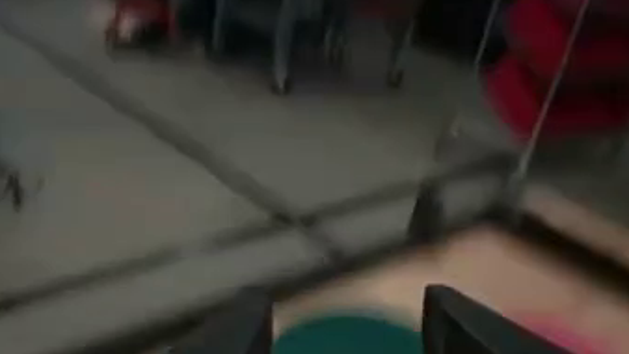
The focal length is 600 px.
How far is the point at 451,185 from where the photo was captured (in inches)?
110.37

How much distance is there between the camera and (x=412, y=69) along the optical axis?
4.567 meters

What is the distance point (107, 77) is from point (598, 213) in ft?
8.326

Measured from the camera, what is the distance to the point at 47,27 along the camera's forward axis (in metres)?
3.878

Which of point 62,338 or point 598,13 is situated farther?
point 598,13

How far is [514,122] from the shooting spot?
289.6 cm

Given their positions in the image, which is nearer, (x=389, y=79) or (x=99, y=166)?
(x=99, y=166)

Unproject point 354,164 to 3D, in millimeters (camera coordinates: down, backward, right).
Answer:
(-54, -2816, 183)

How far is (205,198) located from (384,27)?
2.372 meters

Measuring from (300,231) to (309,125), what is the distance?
107.0cm

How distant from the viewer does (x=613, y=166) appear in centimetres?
334.2

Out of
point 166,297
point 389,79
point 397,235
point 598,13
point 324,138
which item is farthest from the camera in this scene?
point 389,79

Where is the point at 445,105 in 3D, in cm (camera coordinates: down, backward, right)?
(-45.7, -392.9, 83.9)

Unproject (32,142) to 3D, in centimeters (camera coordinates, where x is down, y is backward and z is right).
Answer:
(-14.0, -242.4, -114.8)

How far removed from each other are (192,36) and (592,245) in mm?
3431

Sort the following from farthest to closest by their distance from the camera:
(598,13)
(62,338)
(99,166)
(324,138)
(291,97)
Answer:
(291,97), (324,138), (598,13), (99,166), (62,338)

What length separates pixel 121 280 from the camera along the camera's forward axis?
1.744 metres

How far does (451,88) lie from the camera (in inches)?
170.25

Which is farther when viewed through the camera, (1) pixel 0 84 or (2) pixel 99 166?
(1) pixel 0 84

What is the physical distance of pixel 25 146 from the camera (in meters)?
2.380

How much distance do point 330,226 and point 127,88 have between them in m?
1.520

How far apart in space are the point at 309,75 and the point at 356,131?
90.0cm

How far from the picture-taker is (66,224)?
194.9cm
